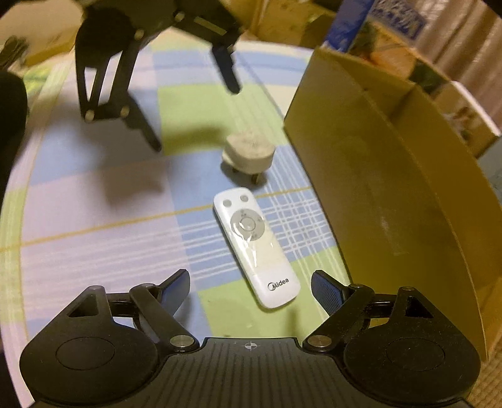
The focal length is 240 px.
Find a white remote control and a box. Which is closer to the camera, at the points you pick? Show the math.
White remote control: pixel (270, 275), depth ~ 18.6 cm
Box: pixel (413, 213), depth ~ 12.5 cm
Depths: 12.5 < 18.6
Closer to the camera: box
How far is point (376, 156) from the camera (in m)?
0.149
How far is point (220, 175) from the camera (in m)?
0.236
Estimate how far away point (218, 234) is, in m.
0.205
